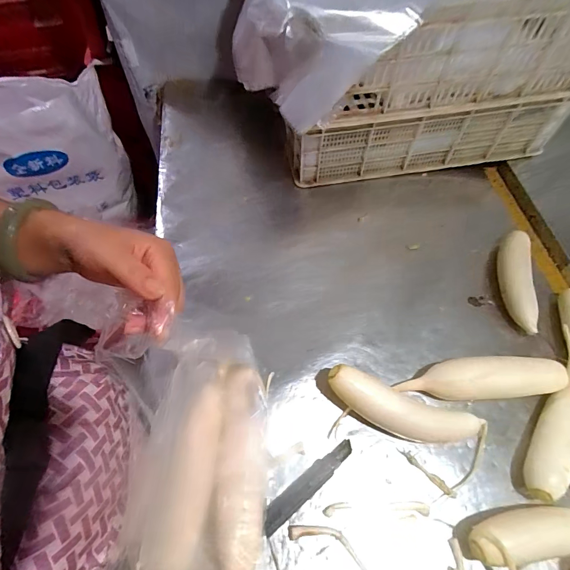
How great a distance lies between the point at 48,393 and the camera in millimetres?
314

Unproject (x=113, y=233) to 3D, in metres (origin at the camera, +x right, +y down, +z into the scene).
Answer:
(-0.143, -0.043, 0.293)

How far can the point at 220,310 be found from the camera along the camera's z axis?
2.006 feet

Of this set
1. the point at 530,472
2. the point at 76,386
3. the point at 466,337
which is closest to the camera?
the point at 76,386

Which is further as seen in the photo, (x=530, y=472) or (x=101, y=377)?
(x=530, y=472)

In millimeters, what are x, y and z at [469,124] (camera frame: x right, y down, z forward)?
(378, -327, 717)

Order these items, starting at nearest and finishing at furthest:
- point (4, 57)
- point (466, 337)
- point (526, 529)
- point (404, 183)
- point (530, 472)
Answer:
point (526, 529)
point (530, 472)
point (466, 337)
point (404, 183)
point (4, 57)

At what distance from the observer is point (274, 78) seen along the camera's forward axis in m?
0.618

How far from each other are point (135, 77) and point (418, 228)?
0.826 metres

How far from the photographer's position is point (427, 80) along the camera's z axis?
2.035ft

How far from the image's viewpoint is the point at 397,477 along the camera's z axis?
1.679 feet

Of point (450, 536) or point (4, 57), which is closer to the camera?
point (450, 536)

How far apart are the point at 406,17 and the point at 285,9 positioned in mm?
168

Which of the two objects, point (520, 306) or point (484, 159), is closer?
point (520, 306)

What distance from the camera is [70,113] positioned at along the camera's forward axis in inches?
39.36

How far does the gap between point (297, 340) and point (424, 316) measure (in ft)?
0.774

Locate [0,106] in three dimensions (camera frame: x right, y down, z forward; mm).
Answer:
(-753, -473, 928)

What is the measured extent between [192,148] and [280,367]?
53.4 centimetres

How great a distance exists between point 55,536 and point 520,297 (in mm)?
713

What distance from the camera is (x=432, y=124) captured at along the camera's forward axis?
0.694m

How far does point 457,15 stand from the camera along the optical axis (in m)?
0.520

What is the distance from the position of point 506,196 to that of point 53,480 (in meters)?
0.937

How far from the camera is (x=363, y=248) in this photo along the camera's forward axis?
27.71 inches
